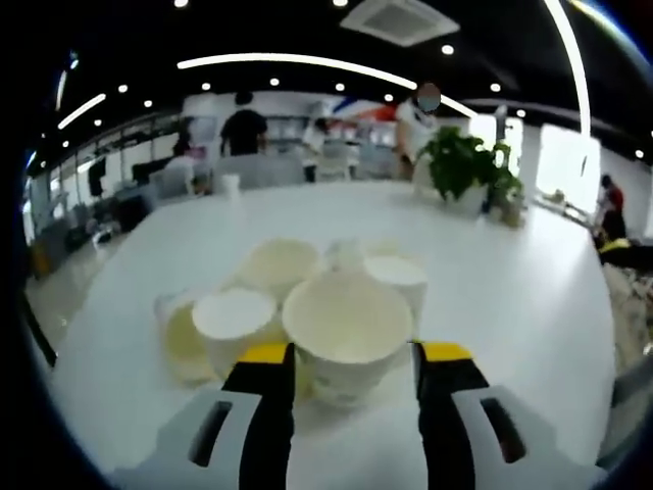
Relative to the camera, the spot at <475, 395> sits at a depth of 5.6 cm.
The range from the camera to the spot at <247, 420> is 5.0 cm.
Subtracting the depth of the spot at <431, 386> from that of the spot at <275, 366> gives 2.1 cm.
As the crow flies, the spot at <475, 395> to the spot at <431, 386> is 1.9 cm.
